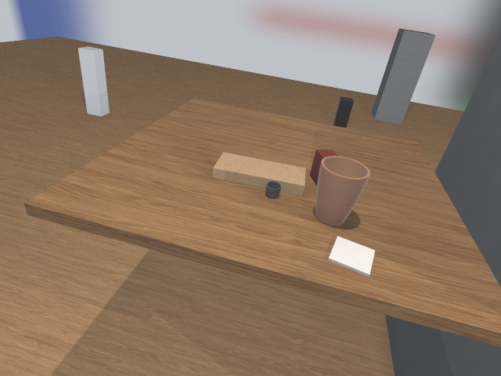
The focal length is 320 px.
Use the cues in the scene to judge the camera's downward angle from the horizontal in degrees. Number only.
31
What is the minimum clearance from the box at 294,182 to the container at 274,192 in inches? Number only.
0.2
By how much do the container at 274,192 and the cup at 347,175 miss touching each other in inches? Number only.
3.0
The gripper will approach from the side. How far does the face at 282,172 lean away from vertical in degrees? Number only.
90
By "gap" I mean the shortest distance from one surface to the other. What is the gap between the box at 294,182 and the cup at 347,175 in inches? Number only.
1.8
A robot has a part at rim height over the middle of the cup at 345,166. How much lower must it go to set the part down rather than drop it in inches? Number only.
4.3
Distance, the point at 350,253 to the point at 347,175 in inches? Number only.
6.4
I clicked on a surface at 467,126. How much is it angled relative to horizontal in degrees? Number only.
90
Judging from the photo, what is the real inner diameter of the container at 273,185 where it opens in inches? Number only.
1.1
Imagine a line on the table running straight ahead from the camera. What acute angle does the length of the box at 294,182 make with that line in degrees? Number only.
84
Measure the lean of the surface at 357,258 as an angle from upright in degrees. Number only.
90
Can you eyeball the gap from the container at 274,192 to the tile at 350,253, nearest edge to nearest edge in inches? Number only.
6.0
